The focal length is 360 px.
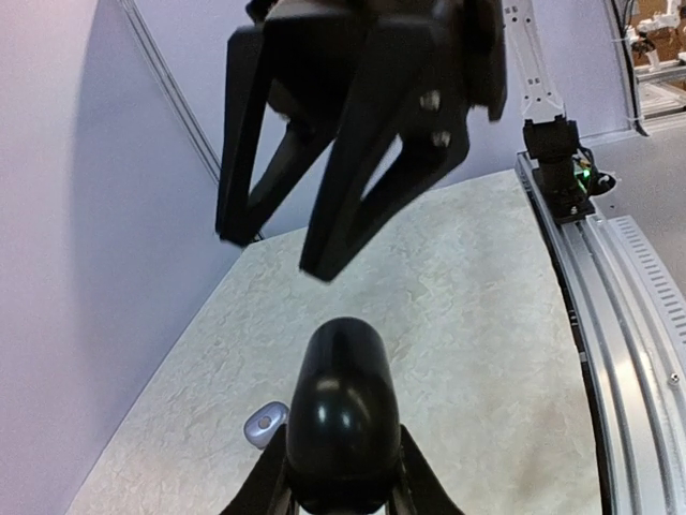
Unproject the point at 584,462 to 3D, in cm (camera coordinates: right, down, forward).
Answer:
(20.0, 17.2, 21.7)

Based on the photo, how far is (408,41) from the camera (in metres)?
0.083

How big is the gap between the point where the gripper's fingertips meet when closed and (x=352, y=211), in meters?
0.064

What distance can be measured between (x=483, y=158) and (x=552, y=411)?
614mm

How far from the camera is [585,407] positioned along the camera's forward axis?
256 mm

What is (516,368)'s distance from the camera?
0.331m

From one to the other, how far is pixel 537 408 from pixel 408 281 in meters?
0.286

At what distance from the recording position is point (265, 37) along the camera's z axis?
110 millimetres

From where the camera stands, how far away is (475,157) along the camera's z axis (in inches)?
30.01

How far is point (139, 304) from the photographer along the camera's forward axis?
26.22 inches

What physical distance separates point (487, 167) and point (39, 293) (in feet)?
3.060

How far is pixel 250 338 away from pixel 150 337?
0.821 feet

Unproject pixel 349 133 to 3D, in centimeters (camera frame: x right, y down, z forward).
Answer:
(0.3, -3.2, 9.4)

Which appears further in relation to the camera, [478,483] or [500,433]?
[500,433]

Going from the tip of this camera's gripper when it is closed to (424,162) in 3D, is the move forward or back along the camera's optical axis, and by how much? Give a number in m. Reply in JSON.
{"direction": "forward", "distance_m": 0.034}

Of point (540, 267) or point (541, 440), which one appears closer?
point (541, 440)

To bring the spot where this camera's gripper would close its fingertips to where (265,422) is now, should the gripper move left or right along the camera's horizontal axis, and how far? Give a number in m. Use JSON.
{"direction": "left", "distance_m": 0.087}

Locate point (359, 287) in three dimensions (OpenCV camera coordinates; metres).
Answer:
(0.031, 0.056, 0.585)

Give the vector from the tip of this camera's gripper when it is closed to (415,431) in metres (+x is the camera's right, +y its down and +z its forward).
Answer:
(0.074, 0.125, 0.234)

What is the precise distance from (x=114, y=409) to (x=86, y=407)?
2.32 inches

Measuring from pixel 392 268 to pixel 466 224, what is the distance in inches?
5.89

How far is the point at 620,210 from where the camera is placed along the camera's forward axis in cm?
43.0

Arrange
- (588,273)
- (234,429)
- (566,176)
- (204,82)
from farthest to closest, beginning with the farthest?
(204,82)
(566,176)
(234,429)
(588,273)

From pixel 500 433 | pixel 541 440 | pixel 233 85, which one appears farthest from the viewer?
pixel 500 433

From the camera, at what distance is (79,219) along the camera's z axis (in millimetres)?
576

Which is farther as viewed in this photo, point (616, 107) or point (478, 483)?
point (616, 107)

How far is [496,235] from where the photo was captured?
1.744 feet
